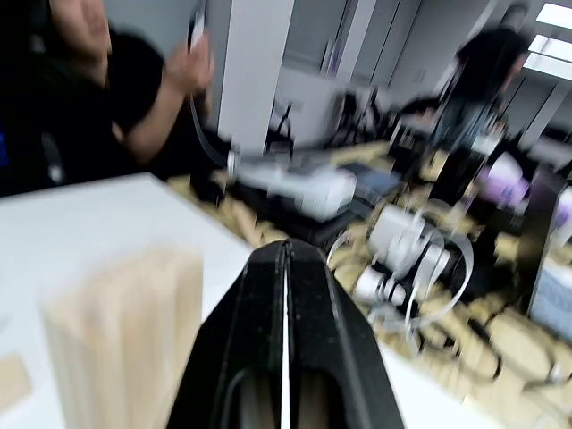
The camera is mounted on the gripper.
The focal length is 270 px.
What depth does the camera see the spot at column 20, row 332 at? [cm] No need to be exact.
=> 26 cm
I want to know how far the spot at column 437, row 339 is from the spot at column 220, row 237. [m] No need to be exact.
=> 0.36 m
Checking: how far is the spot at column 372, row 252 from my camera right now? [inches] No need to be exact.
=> 22 in
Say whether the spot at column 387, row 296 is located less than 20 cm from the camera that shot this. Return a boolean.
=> false
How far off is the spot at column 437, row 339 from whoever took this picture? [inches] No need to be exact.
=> 15 in
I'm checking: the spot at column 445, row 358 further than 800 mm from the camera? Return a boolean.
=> false
